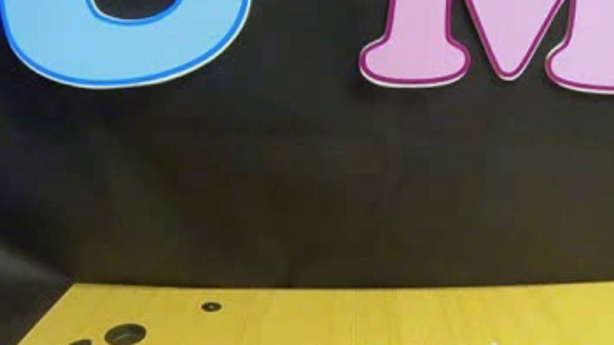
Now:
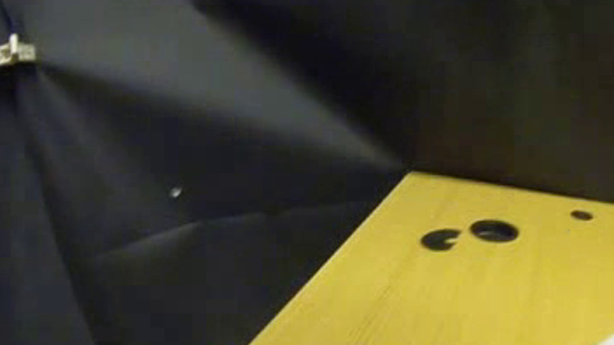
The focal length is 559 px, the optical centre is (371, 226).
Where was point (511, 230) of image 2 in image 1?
[141, 331]
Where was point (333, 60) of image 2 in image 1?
out of view
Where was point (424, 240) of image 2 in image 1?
out of view
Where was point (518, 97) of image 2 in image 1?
[119, 212]
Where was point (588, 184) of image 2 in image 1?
[220, 275]
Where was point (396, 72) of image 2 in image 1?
[20, 205]
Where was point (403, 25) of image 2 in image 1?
[14, 165]
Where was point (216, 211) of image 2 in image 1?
out of view
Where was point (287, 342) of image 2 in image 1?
out of view
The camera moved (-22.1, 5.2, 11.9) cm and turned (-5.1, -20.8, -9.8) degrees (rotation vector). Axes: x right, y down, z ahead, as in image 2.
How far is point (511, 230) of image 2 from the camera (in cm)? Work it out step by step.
Same point in image 1: (141, 331)
Lens distortion: too large to triangulate
Depth ≈ 60.9 cm
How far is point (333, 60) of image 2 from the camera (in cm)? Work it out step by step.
Same point in image 1: out of view, so can't triangulate
Depth ≈ 64.2 cm
